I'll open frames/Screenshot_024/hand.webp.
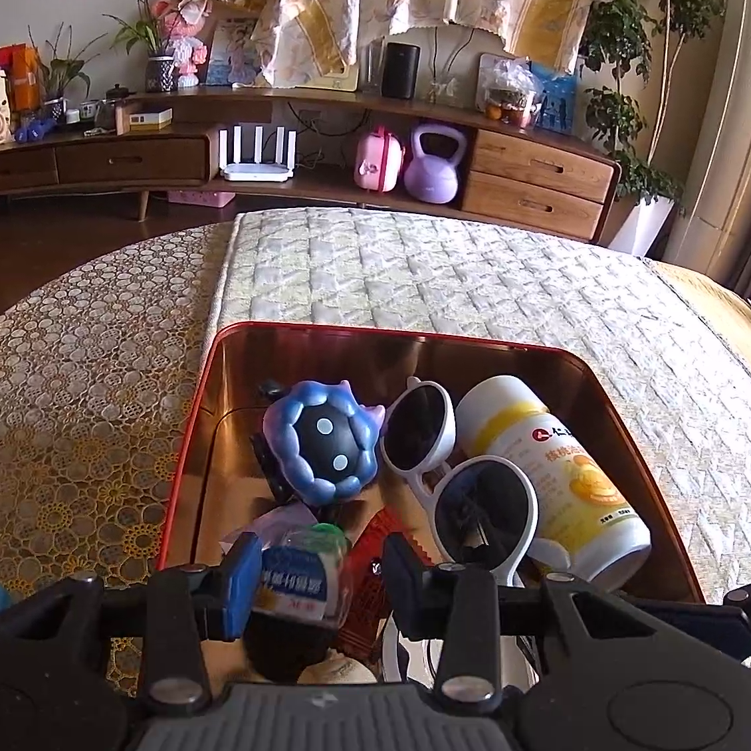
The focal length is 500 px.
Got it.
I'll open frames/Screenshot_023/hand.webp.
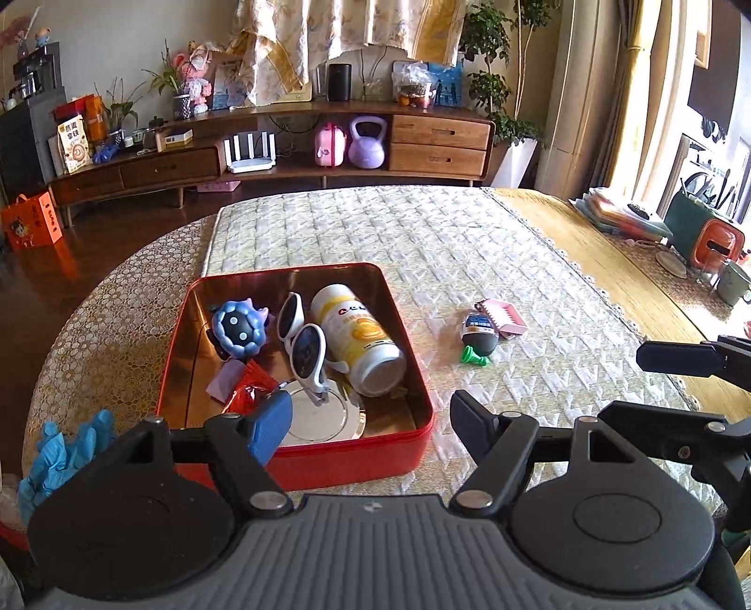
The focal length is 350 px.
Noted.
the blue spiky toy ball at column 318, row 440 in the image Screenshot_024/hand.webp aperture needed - 4.3 cm
